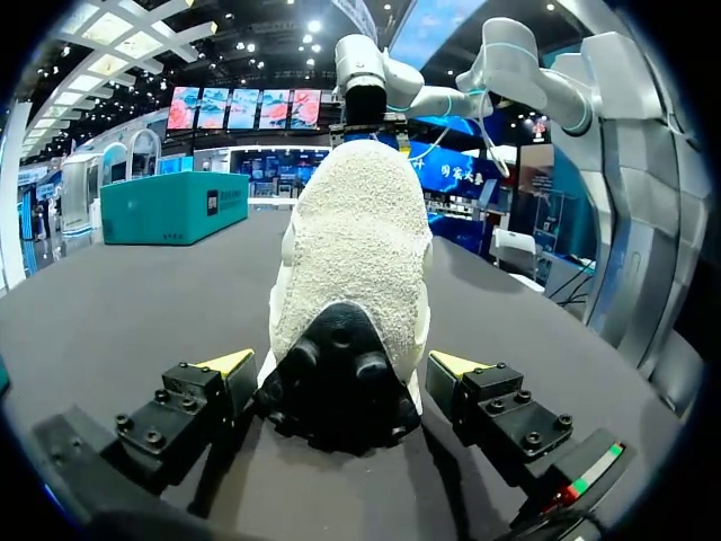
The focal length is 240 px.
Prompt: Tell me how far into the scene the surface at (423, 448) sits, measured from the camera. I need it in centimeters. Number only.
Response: 9.1

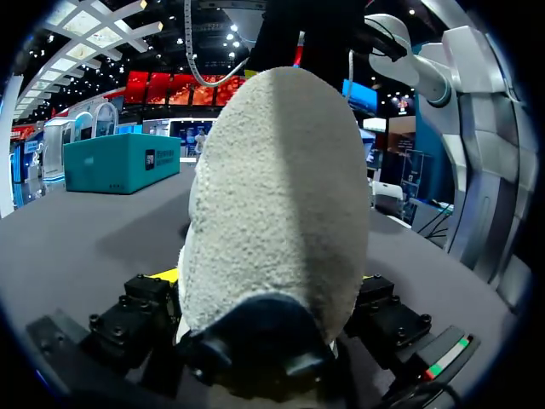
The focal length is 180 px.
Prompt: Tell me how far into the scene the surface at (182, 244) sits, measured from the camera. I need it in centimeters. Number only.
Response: 18.3

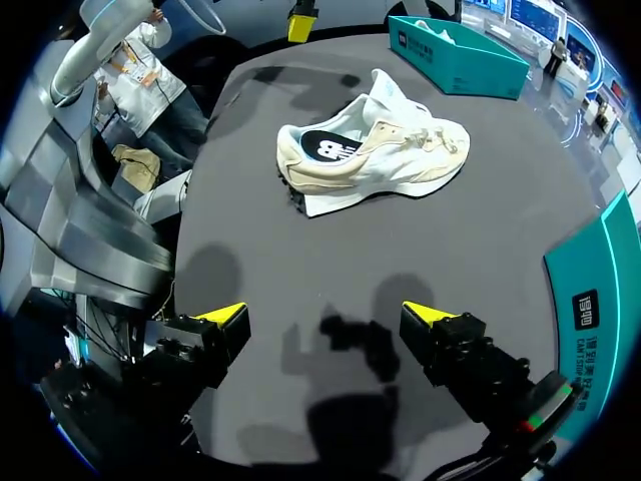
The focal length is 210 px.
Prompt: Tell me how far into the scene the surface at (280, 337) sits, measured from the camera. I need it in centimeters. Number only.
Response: 23.7

